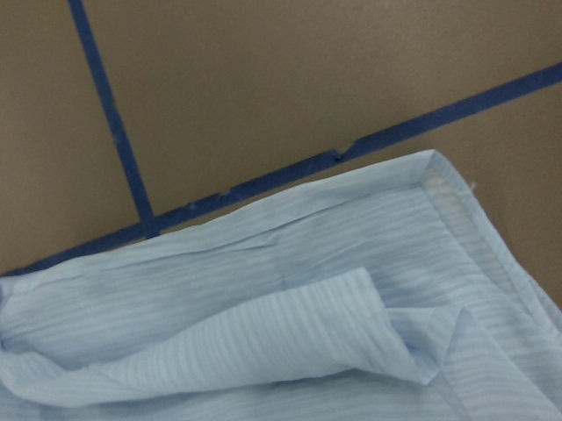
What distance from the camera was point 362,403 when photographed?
215 mm

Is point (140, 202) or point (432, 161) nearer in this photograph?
point (432, 161)

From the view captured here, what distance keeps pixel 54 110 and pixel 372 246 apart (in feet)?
0.736

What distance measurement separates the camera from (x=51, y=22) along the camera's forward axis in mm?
275

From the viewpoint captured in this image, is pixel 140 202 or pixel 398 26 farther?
pixel 140 202

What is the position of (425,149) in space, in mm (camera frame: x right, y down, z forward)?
(79, -33, 223)

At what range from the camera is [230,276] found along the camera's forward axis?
0.236 meters

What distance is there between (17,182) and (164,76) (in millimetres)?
124

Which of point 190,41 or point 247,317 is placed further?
point 190,41

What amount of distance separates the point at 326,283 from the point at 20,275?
0.200m

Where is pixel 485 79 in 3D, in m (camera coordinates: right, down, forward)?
(0.110, -0.070, 0.219)

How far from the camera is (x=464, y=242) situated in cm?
21.5

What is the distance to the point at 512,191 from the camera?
0.699 feet

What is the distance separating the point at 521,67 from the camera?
21.6 cm

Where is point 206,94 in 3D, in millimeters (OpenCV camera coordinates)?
(-46, -71, 251)

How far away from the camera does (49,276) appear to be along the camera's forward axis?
0.256 metres

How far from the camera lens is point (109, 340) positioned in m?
0.248

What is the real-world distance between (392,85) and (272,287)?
0.435 ft

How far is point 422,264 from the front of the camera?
219 mm

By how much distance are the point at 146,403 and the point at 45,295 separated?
0.303 feet

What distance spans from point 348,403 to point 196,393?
87 mm
